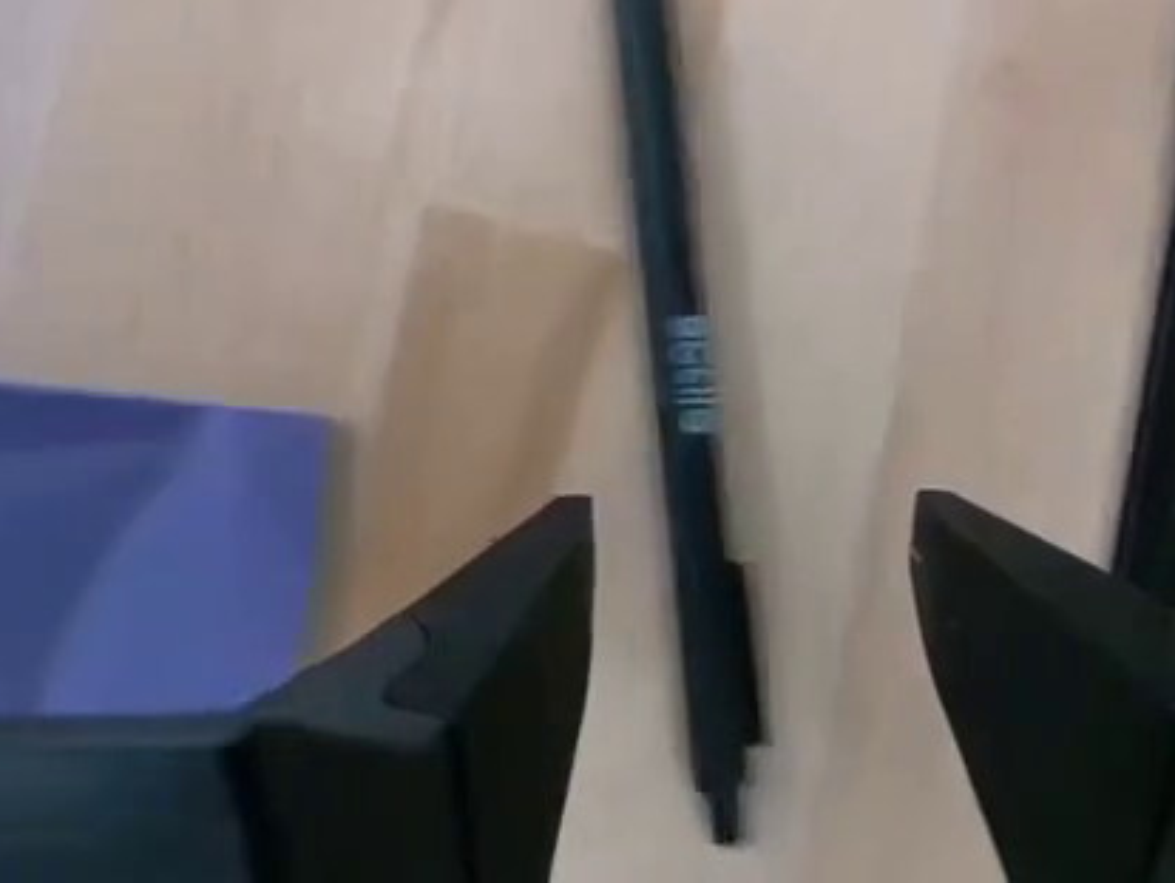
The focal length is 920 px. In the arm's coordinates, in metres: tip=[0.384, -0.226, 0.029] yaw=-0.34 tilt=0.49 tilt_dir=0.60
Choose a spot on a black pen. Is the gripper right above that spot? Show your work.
Black pen: pixel (708, 574)
Going straight down, the gripper lands at: (685, 513)
Error right in the picture ≈ 0.003 m
Error up in the picture ≈ -0.009 m
Picture right, in the arm's axes = (cos(yaw), sin(yaw)) = (cos(-0.34), sin(-0.34)) = (0.943, -0.333)
Picture up, in the arm's axes = (-sin(yaw), cos(yaw)) = (0.333, 0.943)
Move = error right × picture right + error up × picture up = 0.003 × (0.943, -0.333) + (-0.009) × (0.333, 0.943) = (0.000, -0.009) m
Goal = tip + move = (0.384, -0.226) + (0.000, -0.009) = (0.384, -0.235) m
Length of the move = √(0.000² + (-0.009)²) = 0.009 m
Lined up (within 0.02 m)? 0.009 < 0.02, so yes
